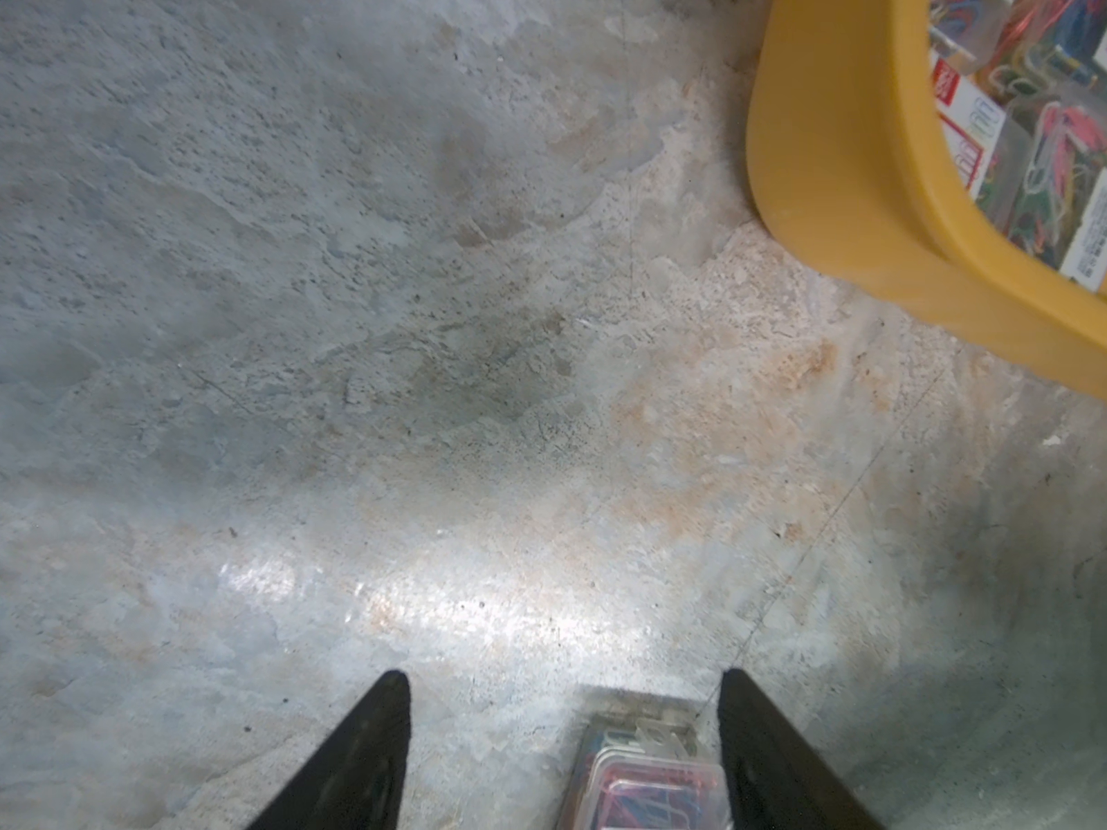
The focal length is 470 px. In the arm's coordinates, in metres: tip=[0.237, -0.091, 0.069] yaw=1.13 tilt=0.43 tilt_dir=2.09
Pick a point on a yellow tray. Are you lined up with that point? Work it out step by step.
Yellow tray: pixel (863, 203)
Spot straight below the gripper: (516, 563)
Offset right in the picture ~ 0.071 m
Offset up in the picture ~ 0.095 m
Picture right, in the arm's axes = (cos(yaw), sin(yaw)) = (cos(1.13), sin(1.13)) = (0.427, 0.904)
Picture up, in the arm's axes = (-sin(yaw), cos(yaw)) = (-0.904, 0.427)
Move = offset right * picture right + offset up * picture up = 0.071 * (0.427, 0.904) + 0.095 * (-0.904, 0.427) = (-0.056, 0.105) m
New position = tip + move = (0.237, -0.091) + (-0.056, 0.105) = (0.181, 0.014) m
Length of the move = sqrt((-0.056)**2 + 0.105**2) = 0.119 m
Lined up (within 0.02 m)? 0.119 >= 0.02, so no
